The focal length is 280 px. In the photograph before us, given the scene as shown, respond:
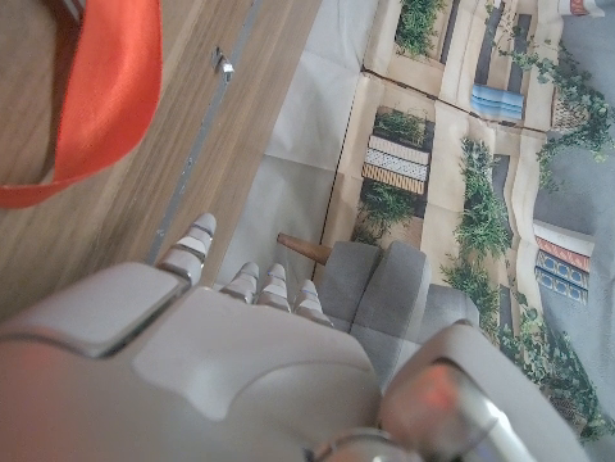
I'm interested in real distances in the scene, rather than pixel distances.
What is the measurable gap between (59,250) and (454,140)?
64.0cm

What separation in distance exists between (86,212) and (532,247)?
27.24 inches

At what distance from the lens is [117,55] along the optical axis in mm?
136

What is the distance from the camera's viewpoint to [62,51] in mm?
124

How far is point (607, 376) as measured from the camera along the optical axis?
520 millimetres

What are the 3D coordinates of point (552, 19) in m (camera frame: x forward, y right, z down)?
(0.661, 0.595, -0.470)

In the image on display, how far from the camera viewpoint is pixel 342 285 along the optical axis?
509mm

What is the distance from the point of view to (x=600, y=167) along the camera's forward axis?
0.58 m

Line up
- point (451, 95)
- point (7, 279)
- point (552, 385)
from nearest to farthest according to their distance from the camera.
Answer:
1. point (7, 279)
2. point (552, 385)
3. point (451, 95)

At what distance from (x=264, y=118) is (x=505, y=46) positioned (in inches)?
24.51

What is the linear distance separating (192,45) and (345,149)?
1.190 ft

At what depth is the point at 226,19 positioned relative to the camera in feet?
0.81

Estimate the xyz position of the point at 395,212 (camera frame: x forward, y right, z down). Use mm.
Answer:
(516, 163, -31)

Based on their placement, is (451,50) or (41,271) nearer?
(41,271)

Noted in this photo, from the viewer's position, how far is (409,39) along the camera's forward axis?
628mm

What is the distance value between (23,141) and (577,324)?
808 millimetres

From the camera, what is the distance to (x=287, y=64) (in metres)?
0.50

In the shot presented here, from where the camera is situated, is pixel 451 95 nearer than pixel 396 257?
No

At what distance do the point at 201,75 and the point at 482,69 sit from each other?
0.68 meters

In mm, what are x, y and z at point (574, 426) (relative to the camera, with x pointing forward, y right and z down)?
(461, 475, 321)

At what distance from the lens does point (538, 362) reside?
45.8 centimetres

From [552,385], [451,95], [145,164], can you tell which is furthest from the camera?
[451,95]
